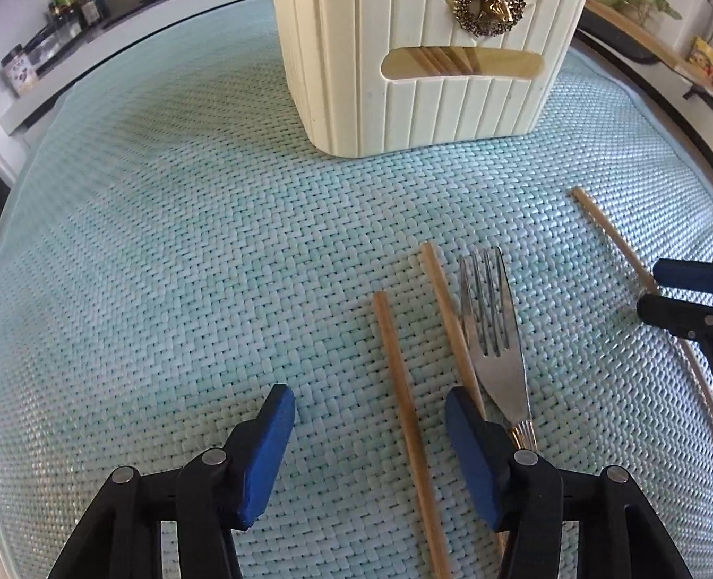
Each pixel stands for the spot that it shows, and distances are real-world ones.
The distance separating point column 324, row 442 and point column 106, row 211 is roughly 20.3cm.
Point column 324, row 442 appears at a camera distance of 11.4cm.
Point column 211, row 524 appears at a camera distance of 4.9cm.
From the viewpoint of this photo, point column 273, row 559 is 9.3cm away.
The estimated depth of point column 106, row 211 from the camera is 17.1cm.
